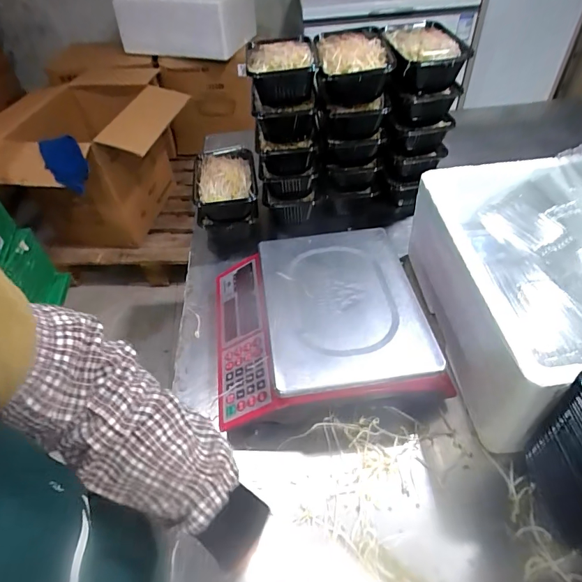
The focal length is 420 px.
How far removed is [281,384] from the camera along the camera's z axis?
51.9 cm

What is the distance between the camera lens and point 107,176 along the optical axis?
65.26 inches

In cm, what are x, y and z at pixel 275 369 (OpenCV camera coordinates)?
(-1.9, 10.1, 53.6)

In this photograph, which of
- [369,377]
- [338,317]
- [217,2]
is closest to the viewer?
[369,377]

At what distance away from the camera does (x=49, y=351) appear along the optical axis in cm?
30.2

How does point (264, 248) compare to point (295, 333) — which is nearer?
point (295, 333)

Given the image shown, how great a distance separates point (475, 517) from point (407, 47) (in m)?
0.743

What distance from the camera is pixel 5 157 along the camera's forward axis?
59.70 inches

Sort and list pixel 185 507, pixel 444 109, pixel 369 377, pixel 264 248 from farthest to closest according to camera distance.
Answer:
1. pixel 444 109
2. pixel 264 248
3. pixel 369 377
4. pixel 185 507

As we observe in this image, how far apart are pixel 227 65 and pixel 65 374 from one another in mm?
1999

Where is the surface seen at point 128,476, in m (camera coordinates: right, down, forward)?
(-0.132, 0.151, 0.338)

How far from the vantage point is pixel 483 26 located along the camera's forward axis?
2297 millimetres

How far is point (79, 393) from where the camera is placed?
32.3cm

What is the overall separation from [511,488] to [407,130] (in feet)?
2.034

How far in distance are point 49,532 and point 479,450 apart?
20.50 inches

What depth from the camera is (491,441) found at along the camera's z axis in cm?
53.8

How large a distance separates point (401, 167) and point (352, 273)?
33.0 centimetres

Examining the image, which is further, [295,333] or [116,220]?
[116,220]

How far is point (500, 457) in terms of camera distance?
552mm

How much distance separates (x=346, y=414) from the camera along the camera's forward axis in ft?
1.949

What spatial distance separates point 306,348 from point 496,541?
0.315 metres

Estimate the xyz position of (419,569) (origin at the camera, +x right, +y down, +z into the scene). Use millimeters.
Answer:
(144, 313, 467)
